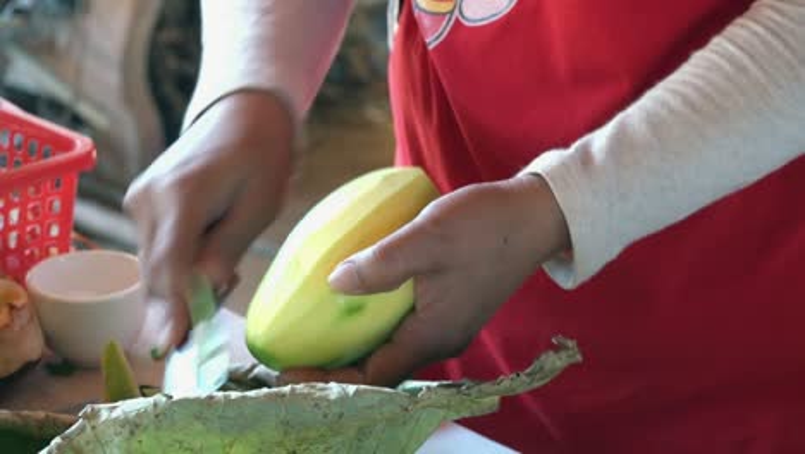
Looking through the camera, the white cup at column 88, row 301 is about 124.4 centimeters away.
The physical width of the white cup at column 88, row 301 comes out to 8.3 centimeters.
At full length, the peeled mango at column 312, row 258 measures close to 14.5 centimeters.
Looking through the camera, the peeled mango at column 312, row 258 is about 106.0 centimeters away.
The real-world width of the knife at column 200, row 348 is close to 3.3 centimeters.
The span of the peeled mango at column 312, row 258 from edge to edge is 8.4 centimeters.
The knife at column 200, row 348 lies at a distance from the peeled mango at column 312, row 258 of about 9.3 centimeters.
